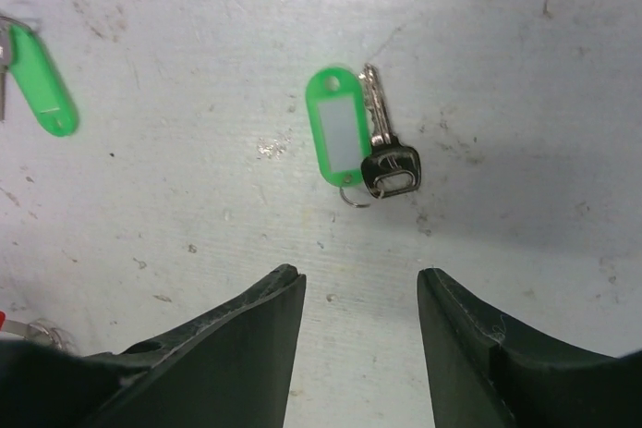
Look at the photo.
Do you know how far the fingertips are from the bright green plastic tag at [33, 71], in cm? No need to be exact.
17
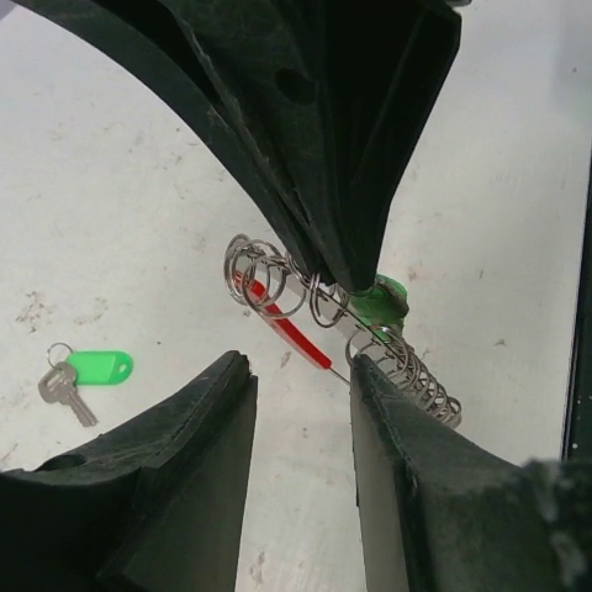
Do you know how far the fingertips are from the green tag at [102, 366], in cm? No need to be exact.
23
